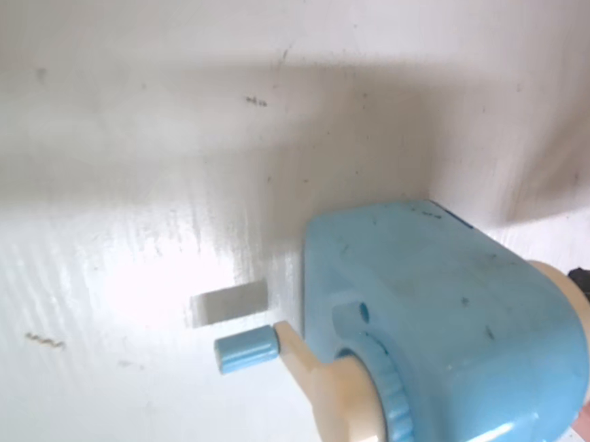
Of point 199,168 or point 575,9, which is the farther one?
point 575,9

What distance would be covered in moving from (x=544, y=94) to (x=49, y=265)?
0.179m

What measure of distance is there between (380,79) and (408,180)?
0.037 metres

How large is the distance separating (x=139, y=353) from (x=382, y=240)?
3.30 inches

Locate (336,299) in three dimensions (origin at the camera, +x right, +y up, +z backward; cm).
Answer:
(1.3, -2.2, -13.4)

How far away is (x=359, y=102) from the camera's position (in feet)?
0.476

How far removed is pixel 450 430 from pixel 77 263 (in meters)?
0.105

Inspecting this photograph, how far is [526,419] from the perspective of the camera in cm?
10.0

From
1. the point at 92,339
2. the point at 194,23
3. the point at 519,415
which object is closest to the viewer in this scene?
the point at 519,415

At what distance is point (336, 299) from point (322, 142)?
46 mm

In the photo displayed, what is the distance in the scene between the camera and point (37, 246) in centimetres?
12.9

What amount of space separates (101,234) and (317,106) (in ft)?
0.226

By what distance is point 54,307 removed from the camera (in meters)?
0.137

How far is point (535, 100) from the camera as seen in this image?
0.565 feet

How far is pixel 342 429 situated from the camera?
0.106 metres

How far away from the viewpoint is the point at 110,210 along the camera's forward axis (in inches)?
5.20

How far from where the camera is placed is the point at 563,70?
0.171 metres

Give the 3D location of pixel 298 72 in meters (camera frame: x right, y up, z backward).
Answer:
(0.002, 0.039, -0.135)

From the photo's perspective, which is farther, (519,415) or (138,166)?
(138,166)

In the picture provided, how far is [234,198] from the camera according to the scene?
143 mm

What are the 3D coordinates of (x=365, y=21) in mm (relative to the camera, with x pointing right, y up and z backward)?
(22, 54, -136)

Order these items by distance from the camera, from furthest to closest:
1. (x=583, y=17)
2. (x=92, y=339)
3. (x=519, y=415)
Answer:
(x=583, y=17) → (x=92, y=339) → (x=519, y=415)

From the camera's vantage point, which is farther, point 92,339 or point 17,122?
point 92,339
